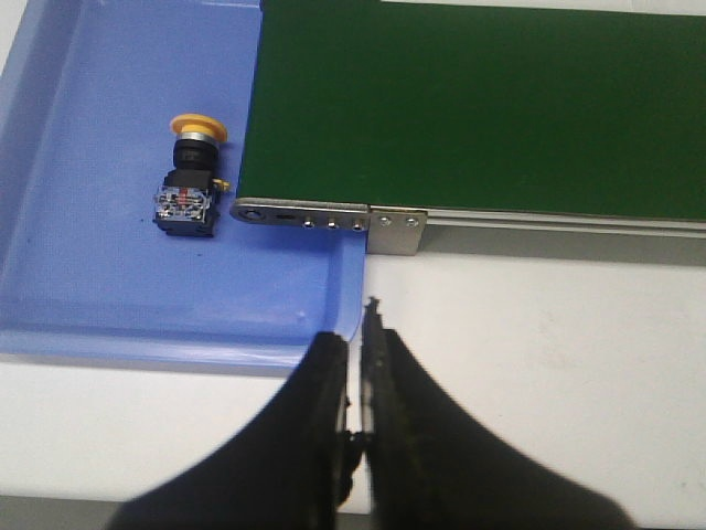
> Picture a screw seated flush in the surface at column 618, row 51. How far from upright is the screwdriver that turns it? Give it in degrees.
Approximately 3°
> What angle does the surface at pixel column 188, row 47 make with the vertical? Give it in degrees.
Approximately 88°
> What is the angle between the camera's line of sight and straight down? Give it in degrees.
Approximately 18°
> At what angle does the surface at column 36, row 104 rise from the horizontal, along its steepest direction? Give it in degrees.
Approximately 66°
